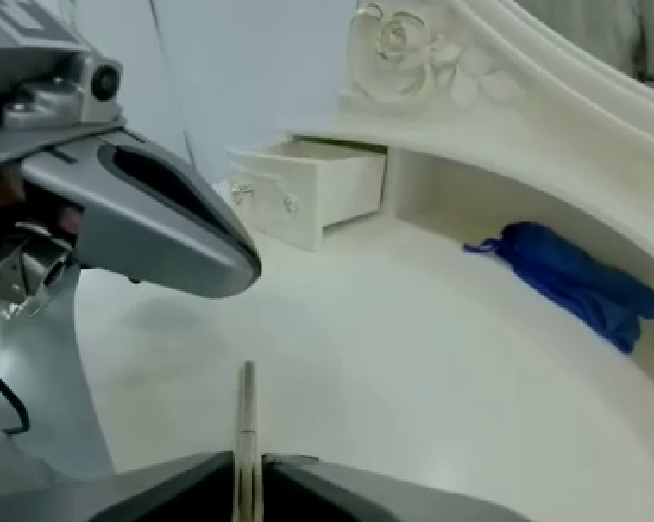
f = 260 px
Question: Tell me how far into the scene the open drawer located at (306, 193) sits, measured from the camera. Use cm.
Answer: It's about 21.6 cm away.

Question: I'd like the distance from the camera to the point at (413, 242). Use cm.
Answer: 26.0 cm, roughly.

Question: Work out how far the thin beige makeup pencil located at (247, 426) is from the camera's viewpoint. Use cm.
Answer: It's 10.4 cm away.

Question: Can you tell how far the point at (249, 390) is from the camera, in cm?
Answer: Somewhere near 12.1 cm.

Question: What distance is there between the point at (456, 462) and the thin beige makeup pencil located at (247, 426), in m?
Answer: 0.101 m or so.

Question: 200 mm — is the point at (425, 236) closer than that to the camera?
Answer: no

